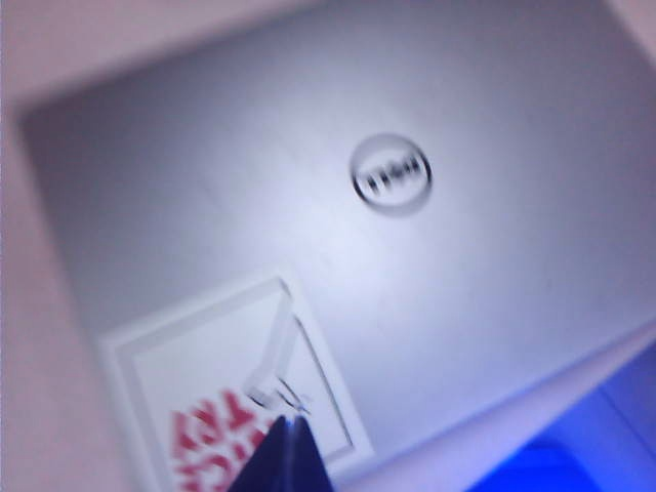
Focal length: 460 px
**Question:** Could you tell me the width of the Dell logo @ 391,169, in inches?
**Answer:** ~1.5 inches

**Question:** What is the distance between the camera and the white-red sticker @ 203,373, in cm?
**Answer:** ~19.9 centimetres

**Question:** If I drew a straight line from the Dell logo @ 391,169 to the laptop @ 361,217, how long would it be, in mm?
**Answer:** ~29 millimetres

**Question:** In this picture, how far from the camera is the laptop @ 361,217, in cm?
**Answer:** ~22.0 centimetres

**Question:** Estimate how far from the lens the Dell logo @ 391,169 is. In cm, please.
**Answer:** ~22.7 centimetres

